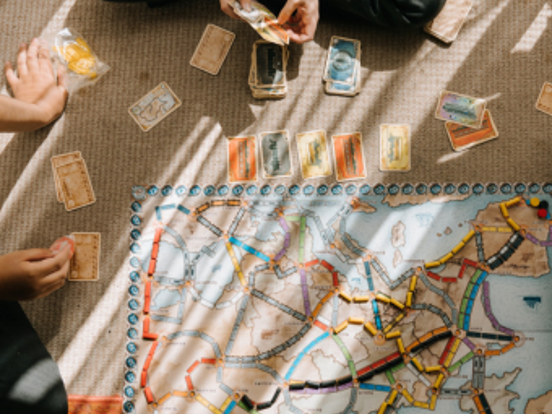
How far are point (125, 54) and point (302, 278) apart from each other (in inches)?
28.8

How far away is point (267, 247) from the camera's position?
1495 mm

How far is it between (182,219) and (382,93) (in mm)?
581

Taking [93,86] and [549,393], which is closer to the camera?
[549,393]

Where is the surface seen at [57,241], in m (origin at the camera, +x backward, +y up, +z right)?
(-1.55, -0.08, -0.51)

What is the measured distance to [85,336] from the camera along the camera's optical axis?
1.54 meters

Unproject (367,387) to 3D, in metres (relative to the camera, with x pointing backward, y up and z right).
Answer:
(-1.41, -0.41, 0.21)

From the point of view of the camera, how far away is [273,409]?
1.44 metres

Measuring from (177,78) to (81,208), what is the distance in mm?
397

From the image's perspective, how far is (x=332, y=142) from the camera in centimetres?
152

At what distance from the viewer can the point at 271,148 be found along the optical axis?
1533 mm

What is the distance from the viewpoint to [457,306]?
1.41 metres

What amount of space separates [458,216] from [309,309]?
417mm

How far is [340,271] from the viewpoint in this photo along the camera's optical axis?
1.46m

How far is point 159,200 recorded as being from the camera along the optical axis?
5.09 ft

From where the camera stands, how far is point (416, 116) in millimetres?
1502

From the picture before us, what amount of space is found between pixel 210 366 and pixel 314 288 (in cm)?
30

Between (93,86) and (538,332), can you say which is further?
(93,86)

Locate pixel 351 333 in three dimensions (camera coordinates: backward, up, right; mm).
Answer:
(-1436, -295, 177)

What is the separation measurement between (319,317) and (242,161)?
0.42 m
